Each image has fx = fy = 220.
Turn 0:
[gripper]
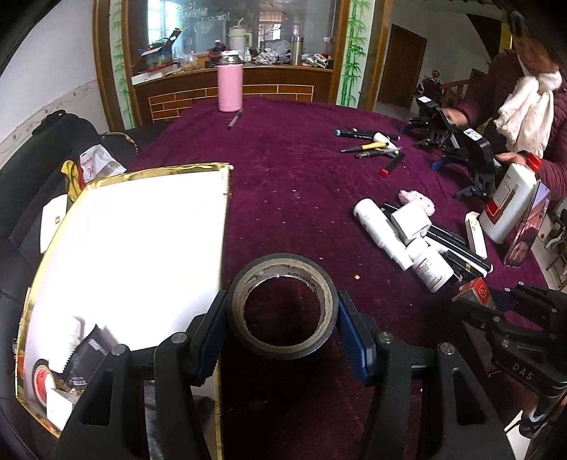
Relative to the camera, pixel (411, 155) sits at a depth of 0.437 m.
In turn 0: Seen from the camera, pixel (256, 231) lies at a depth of 0.245 m.
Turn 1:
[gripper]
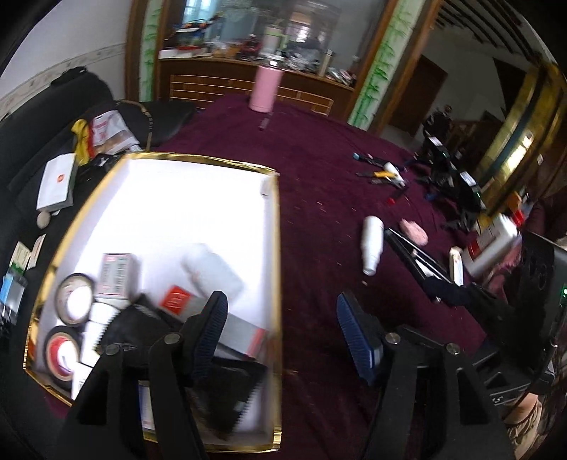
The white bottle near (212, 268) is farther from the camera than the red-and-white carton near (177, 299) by 0.027 m.
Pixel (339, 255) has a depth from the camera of 0.290 m.
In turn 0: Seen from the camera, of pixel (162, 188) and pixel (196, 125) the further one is pixel (196, 125).
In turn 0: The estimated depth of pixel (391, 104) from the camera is 3.563 m.
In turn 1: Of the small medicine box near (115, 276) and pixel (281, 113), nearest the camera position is the small medicine box near (115, 276).
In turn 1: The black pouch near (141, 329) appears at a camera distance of 0.128 m.
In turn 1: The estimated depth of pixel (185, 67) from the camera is 0.876 m.
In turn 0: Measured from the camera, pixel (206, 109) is 0.523 m away.
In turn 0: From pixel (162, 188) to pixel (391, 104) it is 4.970 m.
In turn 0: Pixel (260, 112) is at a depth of 0.514 m.
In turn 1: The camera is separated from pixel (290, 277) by 0.249 m.
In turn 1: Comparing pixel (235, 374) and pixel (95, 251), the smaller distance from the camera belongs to pixel (235, 374).
